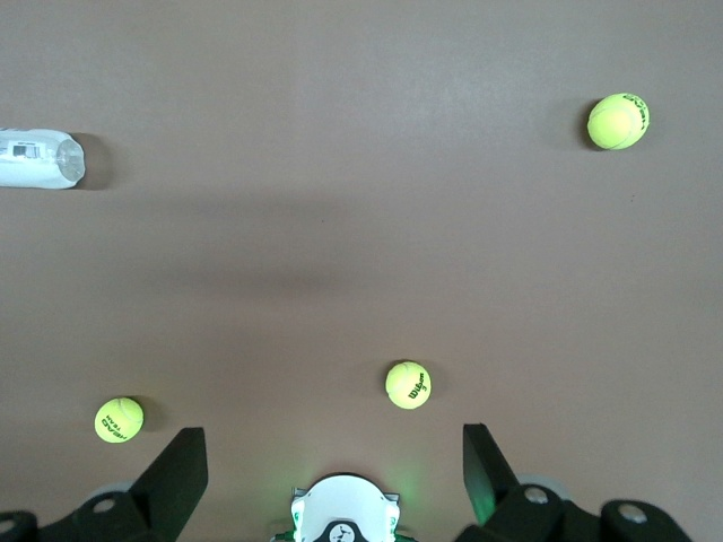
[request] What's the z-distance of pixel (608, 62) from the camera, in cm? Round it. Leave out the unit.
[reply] 55
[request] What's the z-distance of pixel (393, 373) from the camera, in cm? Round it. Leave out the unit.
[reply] 66
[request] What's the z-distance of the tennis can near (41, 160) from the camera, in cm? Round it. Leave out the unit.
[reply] 53
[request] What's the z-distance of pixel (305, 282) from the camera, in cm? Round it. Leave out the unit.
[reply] 65
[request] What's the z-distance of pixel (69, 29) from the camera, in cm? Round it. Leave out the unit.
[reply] 55
